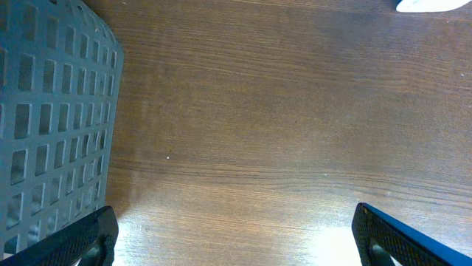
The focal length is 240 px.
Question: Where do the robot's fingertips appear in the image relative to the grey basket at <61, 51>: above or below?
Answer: Below.

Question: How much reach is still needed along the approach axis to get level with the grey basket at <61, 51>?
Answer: 0.154 m.

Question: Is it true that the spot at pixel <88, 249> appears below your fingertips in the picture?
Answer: Yes.

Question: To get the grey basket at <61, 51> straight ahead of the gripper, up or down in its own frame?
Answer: Up.

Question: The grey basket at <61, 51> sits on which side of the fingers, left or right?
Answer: Left.

